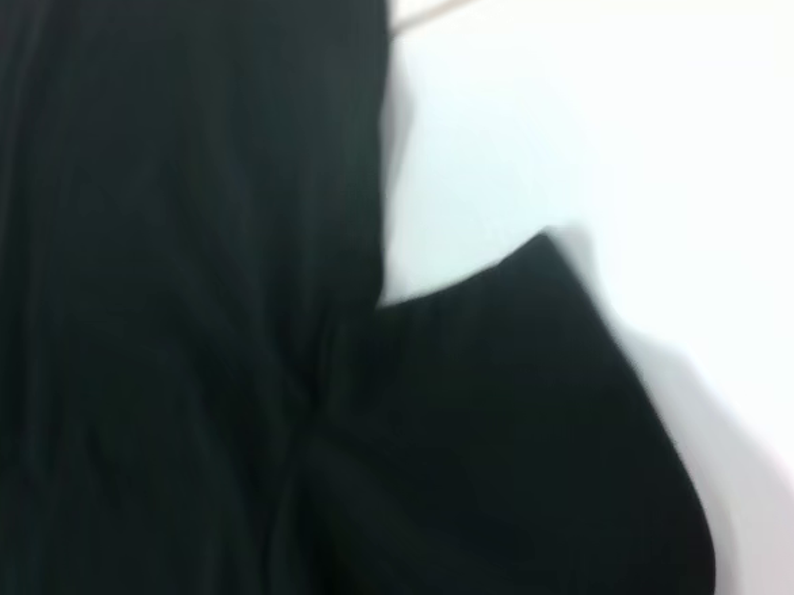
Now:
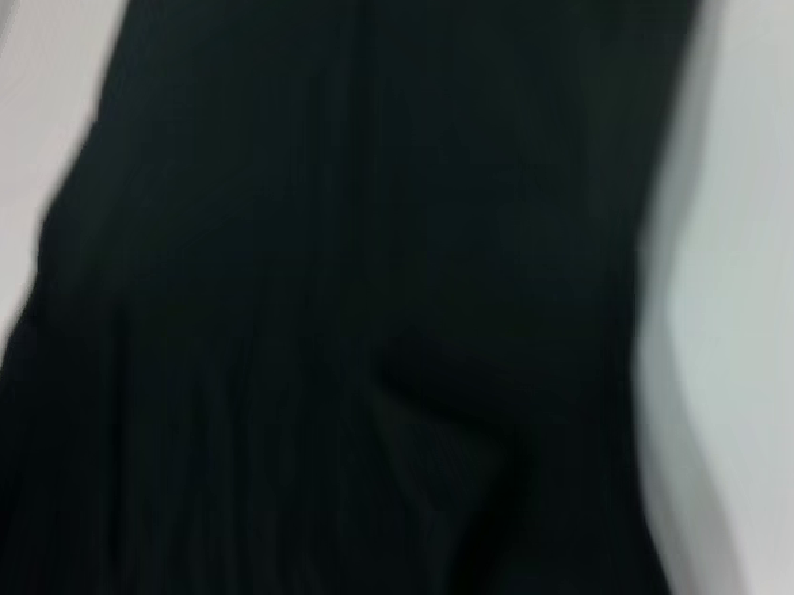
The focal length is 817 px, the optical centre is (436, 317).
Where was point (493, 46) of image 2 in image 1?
[173, 218]
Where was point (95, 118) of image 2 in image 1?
out of view
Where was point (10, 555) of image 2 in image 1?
out of view
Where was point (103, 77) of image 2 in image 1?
out of view
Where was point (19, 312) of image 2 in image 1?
out of view
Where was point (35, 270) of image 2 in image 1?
out of view
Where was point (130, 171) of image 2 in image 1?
out of view
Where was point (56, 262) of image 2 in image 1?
out of view
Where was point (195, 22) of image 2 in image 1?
out of view
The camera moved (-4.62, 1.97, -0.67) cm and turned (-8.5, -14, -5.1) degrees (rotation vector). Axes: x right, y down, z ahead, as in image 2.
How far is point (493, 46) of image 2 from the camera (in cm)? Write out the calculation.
In image 1: (173, 218)
Lens distortion: small
Corrected for the turn = (173, 218) rotated by (8.5, 14, 5.1) degrees = (391, 85)
Parallax in x = 391 - 493 = -102 px
Pixels from centre = 391 - 436 = -45 px
Depth = (focal length * move right - pixels from centre * move ahead) / parallax = (817 * (-4.62) - (-45) * (-0.67)) / (-102) = (-3774.54 - 30.15) / (-102) = -3804.69 / (-102) = 37.3 cm
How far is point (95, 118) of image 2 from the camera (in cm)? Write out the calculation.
In image 1: out of view, so can't triangulate
Depth by eye ~ 64.1 cm
